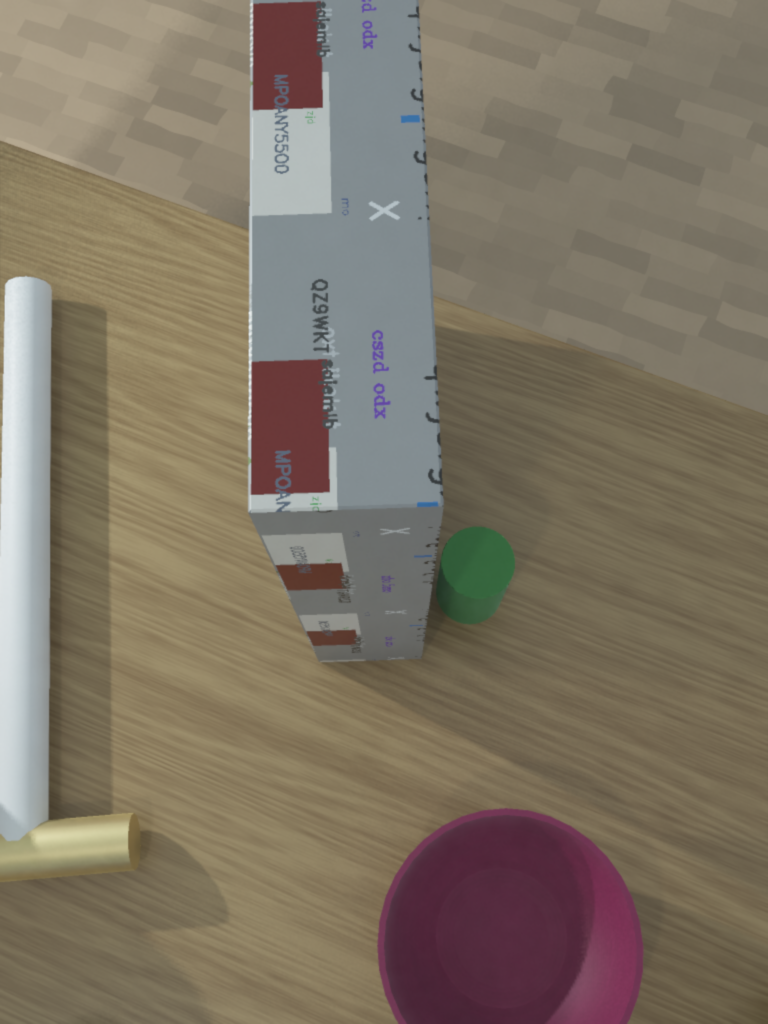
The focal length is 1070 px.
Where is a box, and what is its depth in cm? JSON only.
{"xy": [343, 323], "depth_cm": 30.7}
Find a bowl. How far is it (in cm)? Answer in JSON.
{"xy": [509, 927], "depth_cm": 51.6}
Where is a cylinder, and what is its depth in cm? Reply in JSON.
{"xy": [474, 574], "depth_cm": 50.1}
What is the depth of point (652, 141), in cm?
140.5
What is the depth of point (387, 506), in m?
0.292
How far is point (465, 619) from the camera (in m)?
0.550
